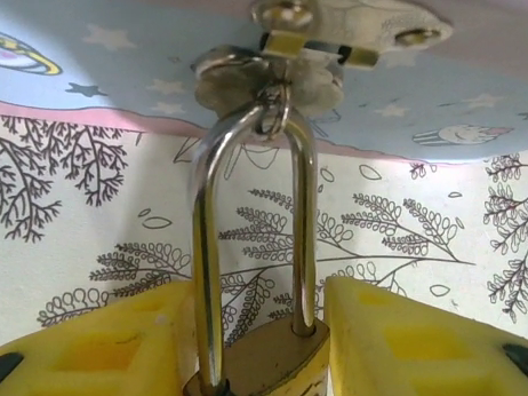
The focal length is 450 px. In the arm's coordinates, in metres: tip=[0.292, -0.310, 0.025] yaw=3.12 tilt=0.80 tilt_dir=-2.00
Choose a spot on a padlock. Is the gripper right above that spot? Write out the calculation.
Padlock: at (255, 372)
Where the gripper would land: (247, 298)
Offset right in the image ≈ -0.004 m
Offset up in the image ≈ -0.012 m
Image right, in the arm's axes = (cos(yaw), sin(yaw)) = (cos(3.12), sin(3.12)) = (-1.000, 0.022)
Image up, in the arm's axes = (-sin(yaw), cos(yaw)) = (-0.022, -1.000)
Move = offset right × image right + offset up × image up = -0.004 × (-1.000, 0.022) + (-0.012) × (-0.022, -1.000) = (0.004, 0.012) m
New position = tip + move = (0.292, -0.310) + (0.004, 0.012) = (0.296, -0.298) m
Length of the move = √(0.004² + 0.012²) = 0.013 m
Lined up (within 0.02 m)? 0.013 < 0.02, so yes
